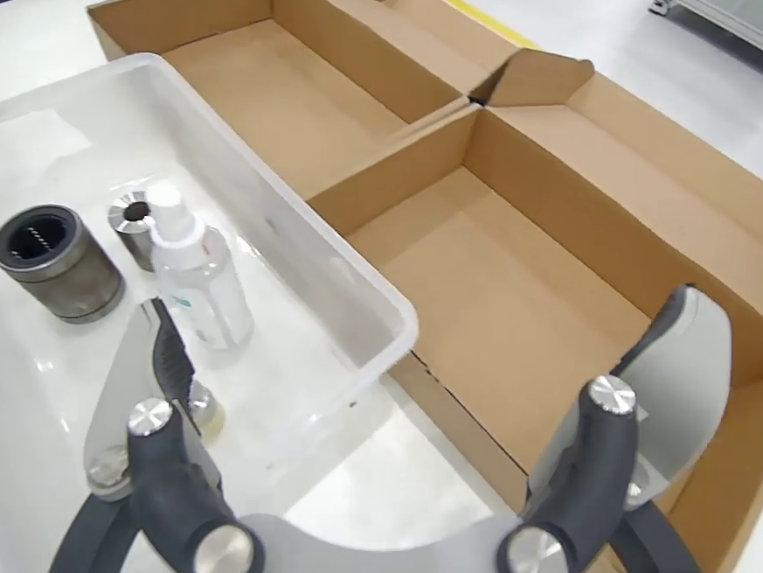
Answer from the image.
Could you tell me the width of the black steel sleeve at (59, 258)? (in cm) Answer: about 5.1 centimeters
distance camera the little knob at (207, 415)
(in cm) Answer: about 25.4 centimeters
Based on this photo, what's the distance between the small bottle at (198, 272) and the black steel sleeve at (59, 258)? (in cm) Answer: about 10.0 centimeters
